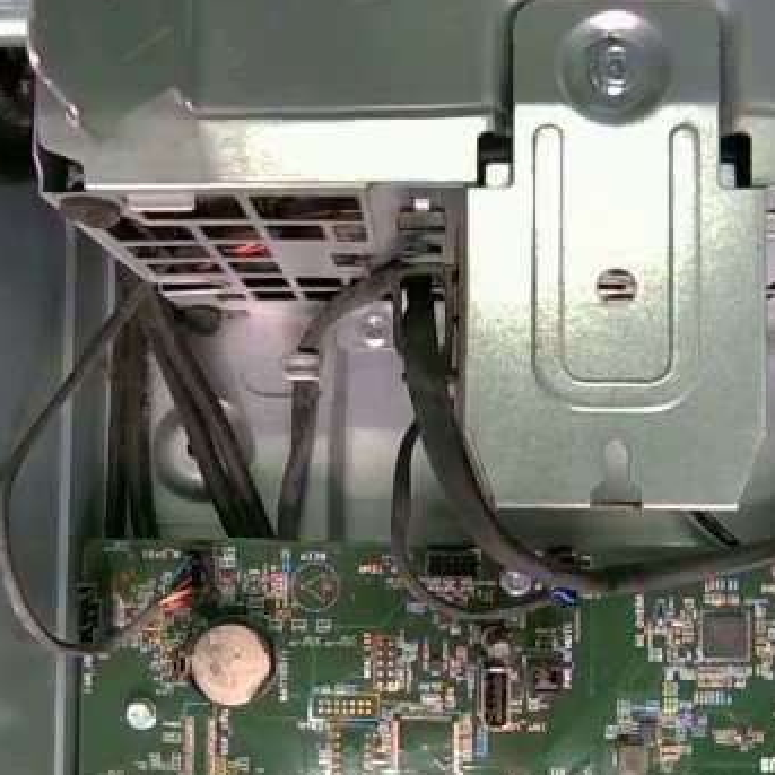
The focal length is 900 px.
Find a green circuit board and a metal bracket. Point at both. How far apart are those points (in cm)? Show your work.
Green circuit board: pixel (715, 744), depth ≈ 22.0 cm
Metal bracket: pixel (613, 260), depth ≈ 14.3 cm
Difference across the image ≈ 11.1 cm
Depth difference = 22.0 - 14.3 = 7.7 cm
Distance = sqrt(difference across the image^2 + depth difference^2) = sqrt(11.1^2 + 7.7^2) = 13.5 cm
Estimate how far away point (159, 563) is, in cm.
22.8
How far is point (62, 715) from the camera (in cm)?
22.1
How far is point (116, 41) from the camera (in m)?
0.110
